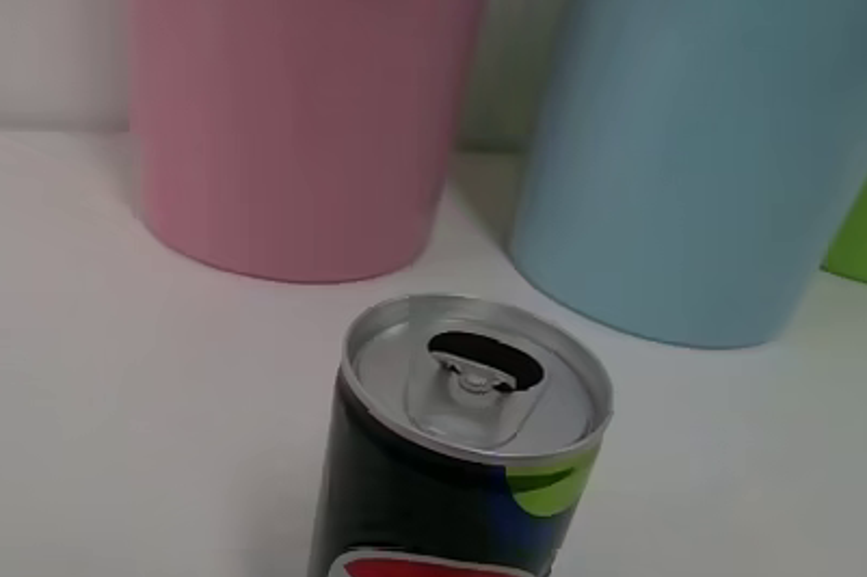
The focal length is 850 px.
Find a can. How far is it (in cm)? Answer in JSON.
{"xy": [463, 545], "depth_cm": 15.3}
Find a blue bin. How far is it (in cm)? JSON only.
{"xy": [721, 44], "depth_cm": 31.4}
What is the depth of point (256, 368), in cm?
33.3
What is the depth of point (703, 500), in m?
0.304
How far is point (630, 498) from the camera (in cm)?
29.9
